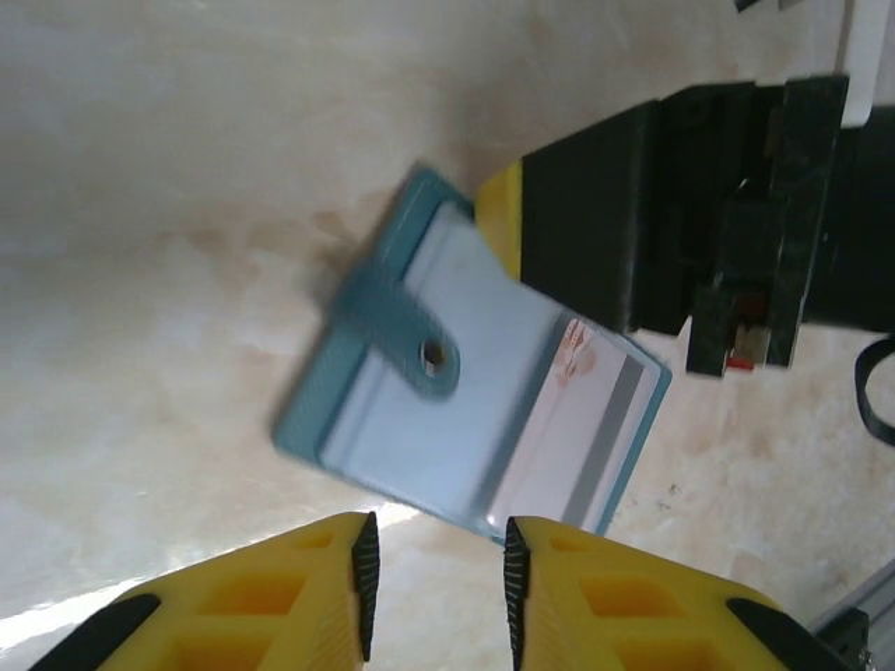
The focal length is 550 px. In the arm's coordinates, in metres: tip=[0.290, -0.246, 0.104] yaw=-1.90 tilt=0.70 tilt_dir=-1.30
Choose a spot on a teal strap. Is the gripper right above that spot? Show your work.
Teal strap: pixel (374, 304)
Going straight down, the gripper lands at: (275, 432)
Offset right in the image ≈ 0.031 m
Offset up in the image ≈ 0.039 m
Image right, in the arm's axes = (cos(yaw), sin(yaw)) = (cos(-1.90), sin(-1.90)) = (-0.323, -0.946)
Image up, in the arm's axes = (-sin(yaw), cos(yaw)) = (0.946, -0.323)
Move = offset right × image right + offset up × image up = 0.031 × (-0.323, -0.946) + 0.039 × (0.946, -0.323) = (0.027, -0.042) m
New position = tip + move = (0.290, -0.246) + (0.027, -0.042) = (0.317, -0.288) m
Length of the move = √(0.027² + (-0.042)²) = 0.050 m
Lined up (within 0.02 m)? 0.050 ≥ 0.02, so no
